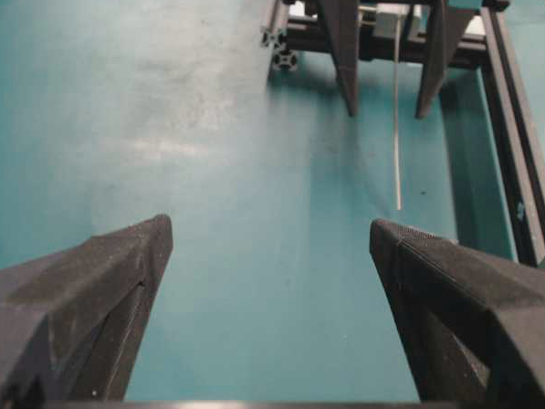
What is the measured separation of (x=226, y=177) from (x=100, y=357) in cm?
25.8

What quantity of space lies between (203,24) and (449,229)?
0.893 ft

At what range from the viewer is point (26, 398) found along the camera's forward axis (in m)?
0.085

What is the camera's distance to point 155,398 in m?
0.282

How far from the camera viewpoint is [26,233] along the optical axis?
1.118 feet

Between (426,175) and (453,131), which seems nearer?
(426,175)

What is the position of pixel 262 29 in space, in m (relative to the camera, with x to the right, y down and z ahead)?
(-0.008, -0.133, 0.442)

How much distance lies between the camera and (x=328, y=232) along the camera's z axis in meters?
0.356

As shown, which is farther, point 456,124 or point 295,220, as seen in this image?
point 456,124

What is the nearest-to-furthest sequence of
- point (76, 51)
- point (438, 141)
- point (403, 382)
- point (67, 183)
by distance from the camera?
point (403, 382), point (67, 183), point (438, 141), point (76, 51)

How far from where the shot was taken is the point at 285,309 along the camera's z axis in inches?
12.54

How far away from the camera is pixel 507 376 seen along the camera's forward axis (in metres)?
0.094

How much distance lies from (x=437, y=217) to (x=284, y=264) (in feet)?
0.345

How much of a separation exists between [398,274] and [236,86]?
32.2 centimetres

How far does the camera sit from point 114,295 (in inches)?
4.63

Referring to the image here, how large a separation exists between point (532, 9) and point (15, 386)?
56.8 centimetres

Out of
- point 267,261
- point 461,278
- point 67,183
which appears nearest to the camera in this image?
point 461,278

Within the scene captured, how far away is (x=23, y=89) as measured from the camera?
1.394ft

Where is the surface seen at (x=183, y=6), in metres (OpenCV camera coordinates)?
(-0.079, -0.174, 0.509)

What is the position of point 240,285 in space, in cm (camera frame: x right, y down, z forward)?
(-1.8, 4.6, 32.7)

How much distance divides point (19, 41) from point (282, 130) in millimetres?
231

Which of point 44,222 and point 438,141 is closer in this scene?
point 44,222

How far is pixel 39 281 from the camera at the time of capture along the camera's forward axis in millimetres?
101
